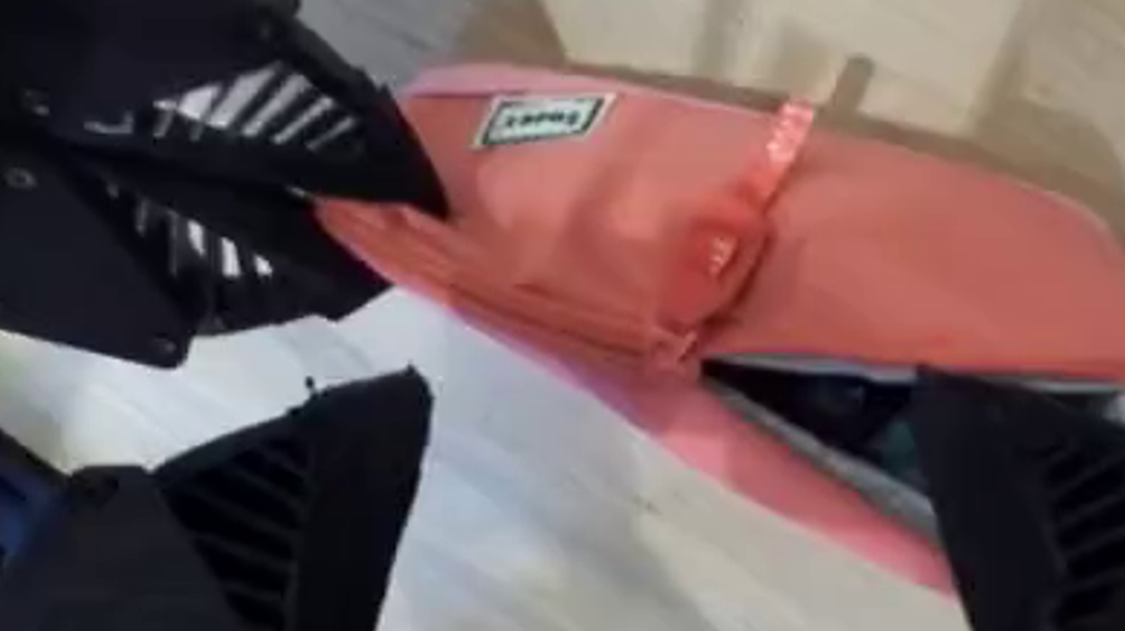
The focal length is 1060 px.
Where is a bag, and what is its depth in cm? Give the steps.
Pixel: (686, 235)
Edges: (677, 450), (848, 137)
Size in pixels = √((848 - 677)² + (450 - 137)²) = 357 px
Physical size ≈ 8.6 cm
Depth = focal length · physical size / size in pixels = 1060 · 8.6 / 357 = 25.5 cm
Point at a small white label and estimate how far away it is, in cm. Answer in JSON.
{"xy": [530, 120], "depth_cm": 28.2}
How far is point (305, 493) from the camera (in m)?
0.147
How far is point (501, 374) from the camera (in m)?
0.368
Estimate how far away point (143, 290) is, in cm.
23.2
